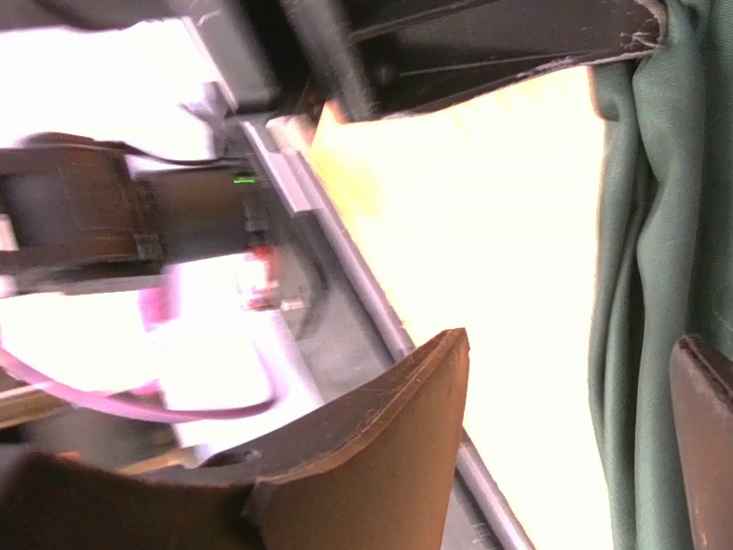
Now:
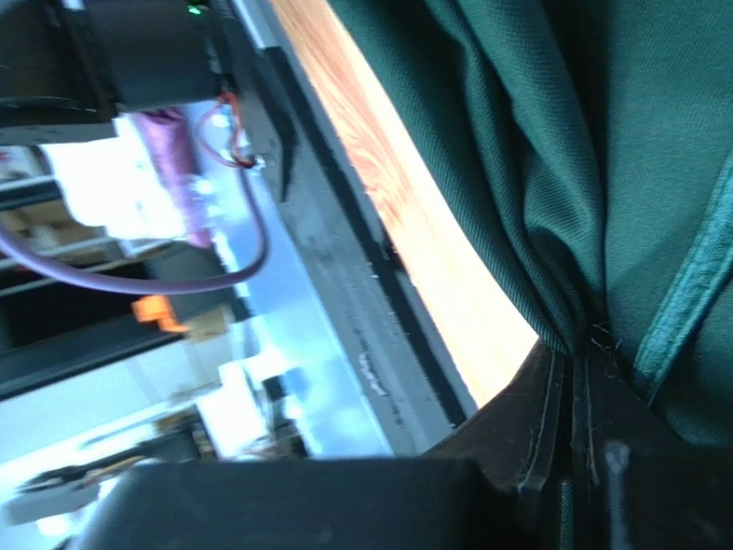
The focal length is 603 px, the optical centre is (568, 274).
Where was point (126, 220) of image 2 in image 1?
[90, 371]
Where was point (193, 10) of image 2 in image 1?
[237, 181]
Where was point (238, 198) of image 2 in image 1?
[232, 343]
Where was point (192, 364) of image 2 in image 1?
hidden
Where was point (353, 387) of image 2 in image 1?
hidden
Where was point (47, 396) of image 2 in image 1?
out of view
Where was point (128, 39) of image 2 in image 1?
[191, 208]
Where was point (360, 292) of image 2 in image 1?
hidden
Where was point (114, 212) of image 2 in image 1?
[78, 363]
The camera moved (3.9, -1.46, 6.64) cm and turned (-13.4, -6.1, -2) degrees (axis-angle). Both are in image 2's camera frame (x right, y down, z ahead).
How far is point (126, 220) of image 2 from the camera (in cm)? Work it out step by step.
Same point in image 1: (90, 371)
Lens distortion: too large to triangulate
Estimated depth ≈ 78.1 cm
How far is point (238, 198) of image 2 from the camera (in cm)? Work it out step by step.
Same point in image 1: (232, 343)
Lens distortion: small
Corrected for the turn = (232, 343) rotated by (13.4, 6.1, 2) degrees = (311, 191)
Parallax in x = 311 - 238 = 73 px
Pixels from centre = 311 - 568 = -257 px
Depth = (focal length · move right - pixels from centre · move ahead) / parallax = (603 · 3.9 - (-257) · 6.64) / 73 = (2351.7 - (-1706.48)) / 73 = 4058.18 / 73 = 55.6 cm
